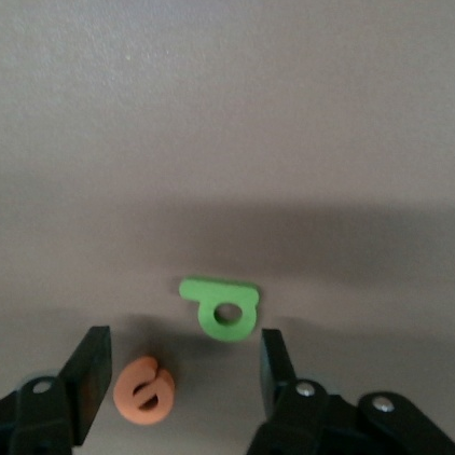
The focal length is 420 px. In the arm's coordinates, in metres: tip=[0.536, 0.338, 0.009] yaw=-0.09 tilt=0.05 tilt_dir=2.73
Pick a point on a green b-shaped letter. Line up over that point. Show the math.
Green b-shaped letter: pixel (210, 292)
Where the gripper would land: (191, 333)
Offset right in the picture ~ 0.009 m
Offset up in the picture ~ 0.021 m
Picture right, in the arm's axes = (cos(yaw), sin(yaw)) = (cos(-0.09), sin(-0.09)) = (0.996, -0.090)
Picture up, in the arm's axes = (-sin(yaw), cos(yaw)) = (0.090, 0.996)
Move = offset right * picture right + offset up * picture up = 0.009 * (0.996, -0.090) + 0.021 * (0.090, 0.996) = (0.011, 0.020) m
Target = tip + move = (0.536, 0.338) + (0.011, 0.020) = (0.547, 0.358) m
Length of the move = sqrt(0.011**2 + 0.020**2) = 0.023 m
Lined up before the move (within 0.02 m)? 0.023 >= 0.02, so no
